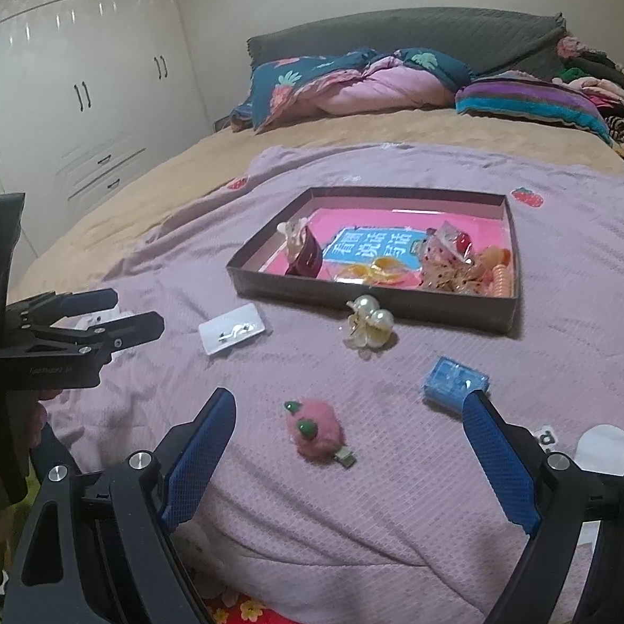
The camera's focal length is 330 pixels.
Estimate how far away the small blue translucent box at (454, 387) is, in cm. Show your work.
True size ≈ 3.3 cm
Edges: (445, 408), (465, 366)
Size in pixels = √((465 − 445)² + (408 − 366)²) = 47 px
Distance from the camera = focal length × true size ÷ size in pixels = 330 × 3.3 ÷ 47 = 23.2 cm
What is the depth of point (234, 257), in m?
0.360
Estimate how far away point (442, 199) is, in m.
0.431
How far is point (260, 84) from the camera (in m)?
1.194
